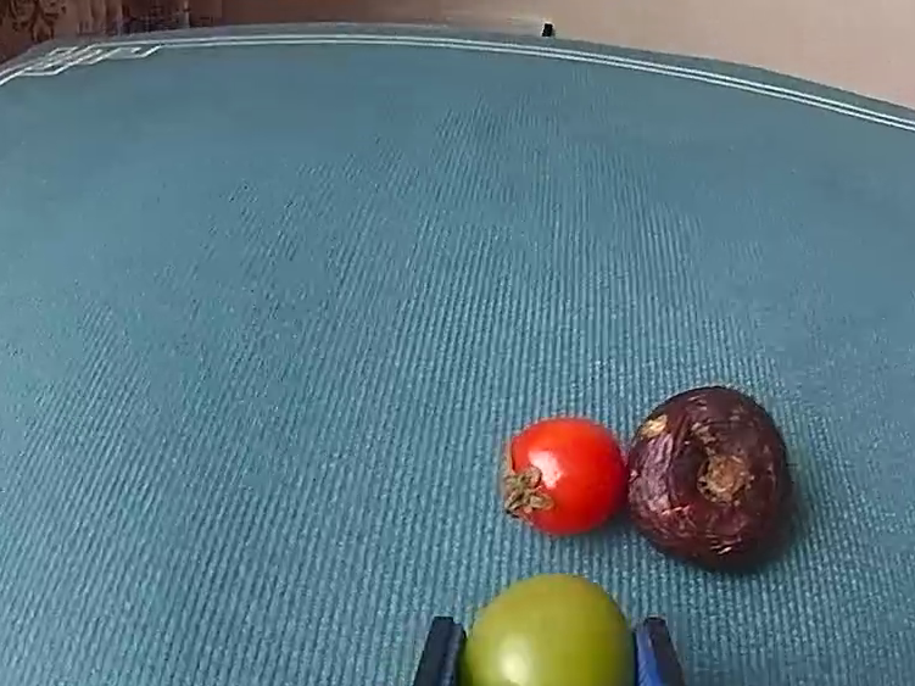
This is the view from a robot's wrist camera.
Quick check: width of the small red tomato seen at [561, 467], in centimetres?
3
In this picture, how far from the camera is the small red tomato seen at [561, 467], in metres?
0.16
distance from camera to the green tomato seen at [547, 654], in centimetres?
11
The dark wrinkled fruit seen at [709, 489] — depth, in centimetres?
16
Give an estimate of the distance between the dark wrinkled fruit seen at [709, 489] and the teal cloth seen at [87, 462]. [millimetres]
152
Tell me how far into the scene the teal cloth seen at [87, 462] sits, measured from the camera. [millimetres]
165
